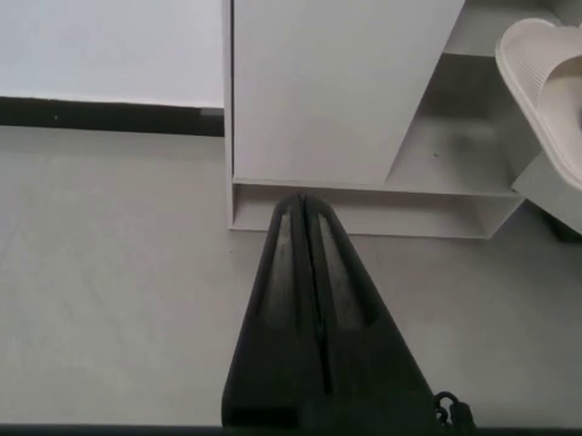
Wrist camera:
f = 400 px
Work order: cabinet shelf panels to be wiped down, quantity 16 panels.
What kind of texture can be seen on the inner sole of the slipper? It has fine ridges or lines across it.
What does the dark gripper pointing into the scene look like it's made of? Black plastic or rubber
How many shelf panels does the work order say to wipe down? 16 panels
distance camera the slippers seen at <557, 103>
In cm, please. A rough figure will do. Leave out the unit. 41
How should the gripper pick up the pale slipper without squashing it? Grip it gently by an edge or its strap and lift it slowly.
